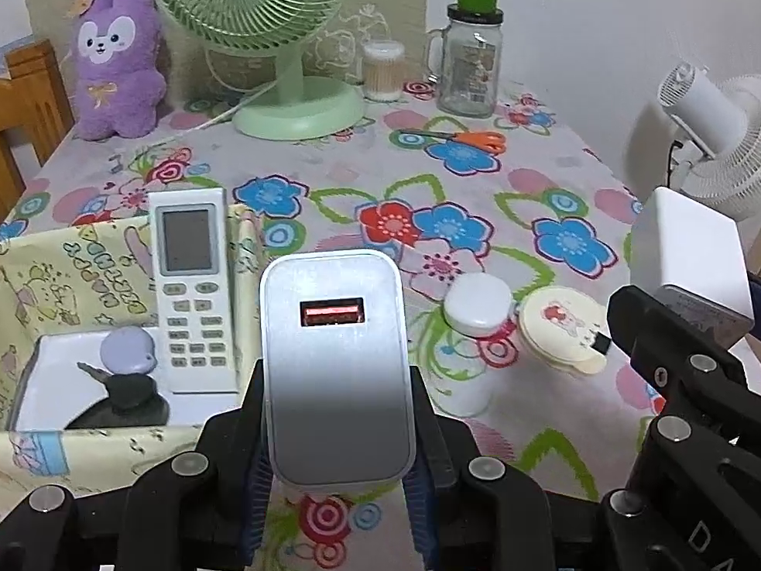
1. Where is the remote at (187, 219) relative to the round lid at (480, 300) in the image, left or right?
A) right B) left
B) left
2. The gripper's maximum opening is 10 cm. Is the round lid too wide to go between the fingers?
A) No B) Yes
A) No
